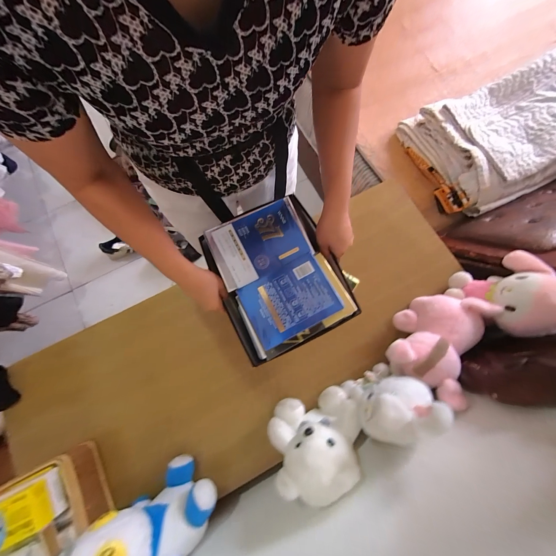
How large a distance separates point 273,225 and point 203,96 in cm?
25.2

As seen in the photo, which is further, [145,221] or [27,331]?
[27,331]

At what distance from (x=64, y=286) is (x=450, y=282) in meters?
1.627

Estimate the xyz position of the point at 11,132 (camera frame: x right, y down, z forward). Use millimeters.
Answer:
(-248, -135, 225)

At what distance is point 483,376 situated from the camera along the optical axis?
43.8cm

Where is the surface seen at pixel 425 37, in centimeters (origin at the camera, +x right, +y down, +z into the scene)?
(62.5, -102.1, 102.6)

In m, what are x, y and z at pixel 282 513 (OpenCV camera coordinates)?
(0.009, 0.452, 0.463)

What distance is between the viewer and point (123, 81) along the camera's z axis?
0.197 m

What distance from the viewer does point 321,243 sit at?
18.75 inches

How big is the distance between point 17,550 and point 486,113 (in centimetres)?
158.2

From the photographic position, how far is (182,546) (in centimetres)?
44.1

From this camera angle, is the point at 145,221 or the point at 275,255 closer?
the point at 145,221

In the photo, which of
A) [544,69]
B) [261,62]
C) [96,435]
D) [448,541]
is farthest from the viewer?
[544,69]

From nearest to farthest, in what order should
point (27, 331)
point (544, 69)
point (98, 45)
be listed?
point (98, 45) → point (544, 69) → point (27, 331)

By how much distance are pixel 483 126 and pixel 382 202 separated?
42.6cm

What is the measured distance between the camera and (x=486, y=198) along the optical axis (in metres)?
0.748

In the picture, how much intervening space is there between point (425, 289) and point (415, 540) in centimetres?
49.1

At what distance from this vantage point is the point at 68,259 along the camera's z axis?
1.279 meters

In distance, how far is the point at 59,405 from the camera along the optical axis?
60.1 cm

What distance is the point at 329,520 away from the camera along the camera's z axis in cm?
42.2

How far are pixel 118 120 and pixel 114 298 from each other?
4.086 feet

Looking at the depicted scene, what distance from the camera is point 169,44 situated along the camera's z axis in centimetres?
18.7

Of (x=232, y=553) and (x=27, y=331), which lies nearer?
(x=232, y=553)
